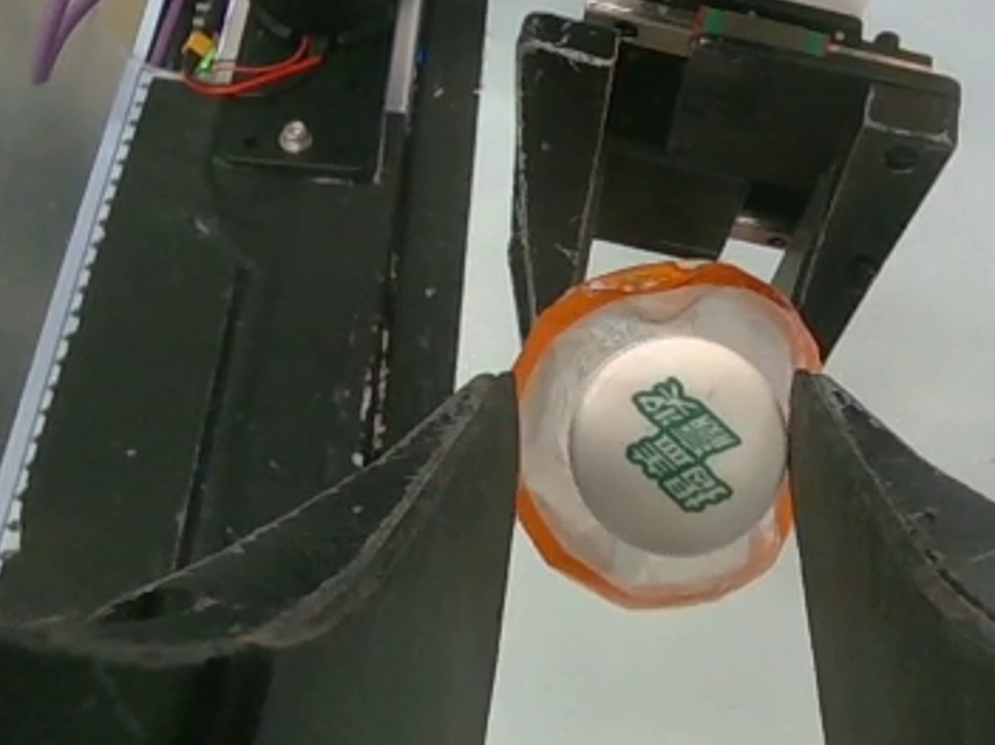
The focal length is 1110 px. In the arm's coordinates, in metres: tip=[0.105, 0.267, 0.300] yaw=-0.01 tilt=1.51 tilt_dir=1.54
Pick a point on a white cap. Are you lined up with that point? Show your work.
White cap: pixel (681, 420)
Spot straight below the gripper: (650, 395)
Offset right in the picture ≈ 0.004 m
Offset up in the picture ≈ -0.003 m
Picture right, in the arm's axes = (cos(yaw), sin(yaw)) = (cos(-0.01), sin(-0.01)) = (1.000, -0.010)
Picture up, in the arm's axes = (-sin(yaw), cos(yaw)) = (0.010, 1.000)
Move = offset right * picture right + offset up * picture up = 0.004 * (1.000, -0.010) + (-0.003) * (0.010, 1.000) = (0.004, -0.003) m
Goal = tip + move = (0.105, 0.267) + (0.004, -0.003) = (0.109, 0.264) m
Length of the move = sqrt(0.004^2 + (-0.003)^2) = 0.005 m
Lined up (within 0.02 m)? 0.005 < 0.02, so yes
